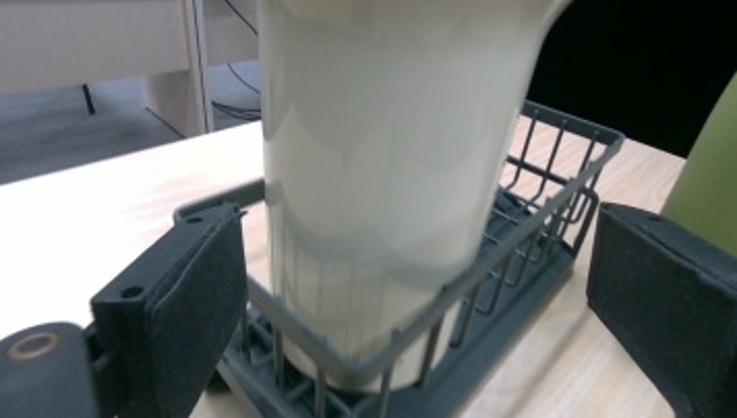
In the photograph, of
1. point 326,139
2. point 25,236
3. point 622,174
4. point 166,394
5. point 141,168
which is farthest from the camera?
point 622,174

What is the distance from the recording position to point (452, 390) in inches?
8.22

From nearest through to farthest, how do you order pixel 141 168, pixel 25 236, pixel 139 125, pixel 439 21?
pixel 439 21
pixel 25 236
pixel 141 168
pixel 139 125

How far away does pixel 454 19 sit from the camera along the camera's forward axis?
3.75 inches

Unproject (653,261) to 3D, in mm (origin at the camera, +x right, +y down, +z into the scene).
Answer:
(48, 9, 74)

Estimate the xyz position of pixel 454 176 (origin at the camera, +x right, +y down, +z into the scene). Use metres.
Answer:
(0.023, -0.009, 0.120)

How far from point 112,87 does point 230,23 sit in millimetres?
1071

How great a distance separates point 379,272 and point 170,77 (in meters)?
1.942

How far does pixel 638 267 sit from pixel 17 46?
1.655 m

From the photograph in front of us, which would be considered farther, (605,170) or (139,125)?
(139,125)

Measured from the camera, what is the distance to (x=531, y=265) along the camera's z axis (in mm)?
283

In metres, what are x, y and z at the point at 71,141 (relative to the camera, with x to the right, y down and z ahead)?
(-1.190, -0.271, 1.824)

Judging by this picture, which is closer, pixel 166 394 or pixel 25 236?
pixel 166 394

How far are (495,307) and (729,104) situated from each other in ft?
0.483

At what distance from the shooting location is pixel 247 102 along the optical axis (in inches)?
89.72

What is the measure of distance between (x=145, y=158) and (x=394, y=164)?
35.1 cm

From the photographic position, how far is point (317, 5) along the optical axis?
99 millimetres

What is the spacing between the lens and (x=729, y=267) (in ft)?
0.213

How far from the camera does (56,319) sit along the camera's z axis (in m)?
0.246

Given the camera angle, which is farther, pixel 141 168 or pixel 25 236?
pixel 141 168

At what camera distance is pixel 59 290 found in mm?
263

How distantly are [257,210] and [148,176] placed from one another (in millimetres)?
105

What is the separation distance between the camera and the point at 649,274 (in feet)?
0.246
